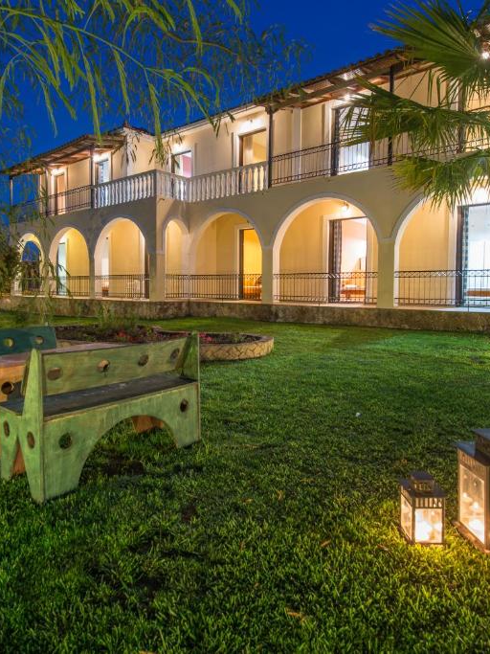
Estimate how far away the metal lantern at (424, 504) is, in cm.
199.7
